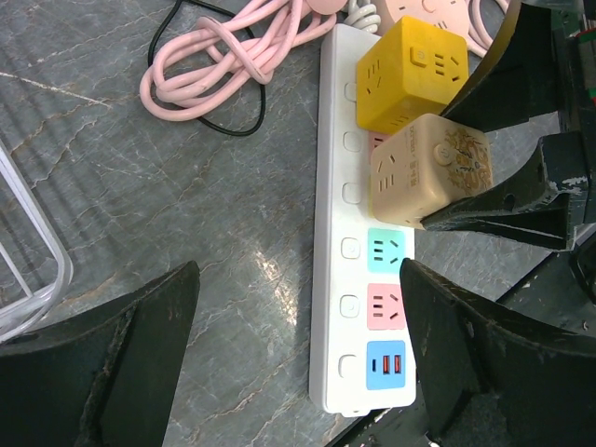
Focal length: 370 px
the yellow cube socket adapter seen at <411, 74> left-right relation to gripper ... right
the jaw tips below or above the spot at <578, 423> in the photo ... above
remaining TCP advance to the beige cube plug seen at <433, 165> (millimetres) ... 78
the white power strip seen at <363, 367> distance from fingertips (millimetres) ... 145
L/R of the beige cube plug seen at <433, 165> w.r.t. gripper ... right
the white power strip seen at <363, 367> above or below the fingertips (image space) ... below
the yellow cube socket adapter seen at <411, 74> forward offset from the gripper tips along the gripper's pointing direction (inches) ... 6
